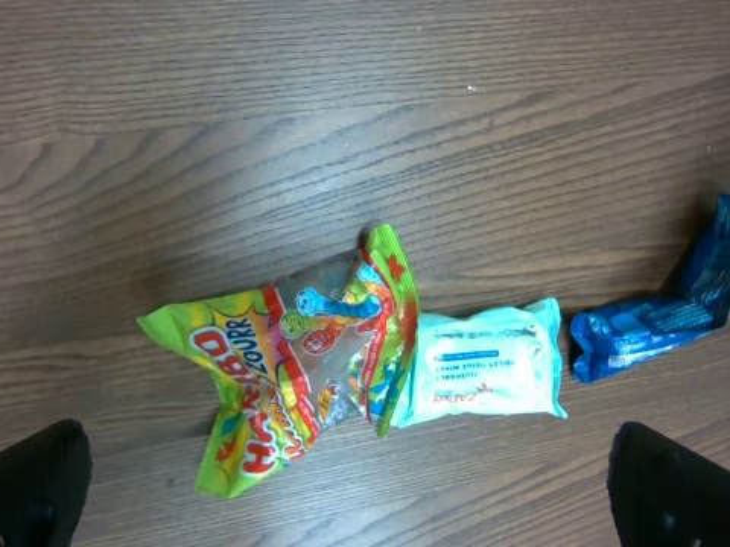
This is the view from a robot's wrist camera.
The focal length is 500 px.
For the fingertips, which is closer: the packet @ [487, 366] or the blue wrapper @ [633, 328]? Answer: packet
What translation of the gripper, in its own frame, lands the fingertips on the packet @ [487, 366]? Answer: right 3.8 inches / down 5.1 inches / forward 7.9 inches
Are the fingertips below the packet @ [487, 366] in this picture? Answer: yes
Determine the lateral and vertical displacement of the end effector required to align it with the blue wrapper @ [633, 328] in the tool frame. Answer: right 8.1 inches / down 4.6 inches
